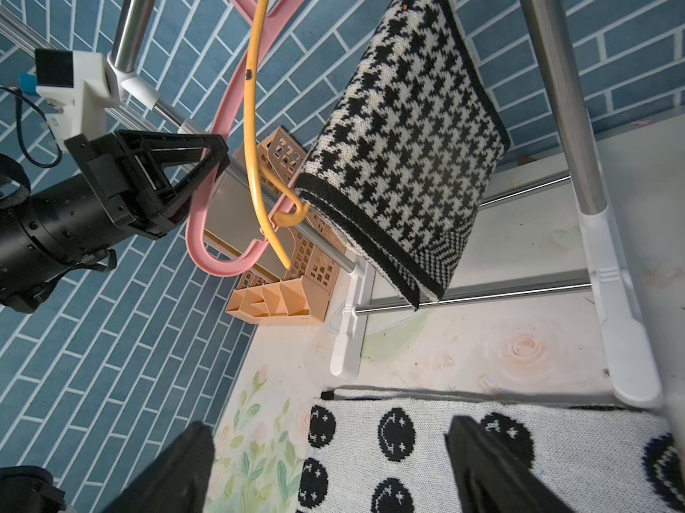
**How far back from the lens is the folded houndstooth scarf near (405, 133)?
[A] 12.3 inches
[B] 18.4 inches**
[A]

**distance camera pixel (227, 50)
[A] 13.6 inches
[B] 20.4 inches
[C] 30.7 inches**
[B]

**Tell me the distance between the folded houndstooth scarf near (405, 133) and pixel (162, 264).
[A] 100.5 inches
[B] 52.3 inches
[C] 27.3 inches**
[C]

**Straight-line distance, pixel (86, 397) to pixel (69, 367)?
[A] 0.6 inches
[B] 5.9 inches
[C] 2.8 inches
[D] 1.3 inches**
[C]

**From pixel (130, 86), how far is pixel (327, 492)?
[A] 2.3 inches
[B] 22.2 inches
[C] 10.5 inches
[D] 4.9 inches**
[B]

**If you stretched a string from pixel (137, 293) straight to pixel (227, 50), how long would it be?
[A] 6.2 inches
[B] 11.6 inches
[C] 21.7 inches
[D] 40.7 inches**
[C]

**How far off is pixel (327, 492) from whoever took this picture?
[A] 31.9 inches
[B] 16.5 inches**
[B]

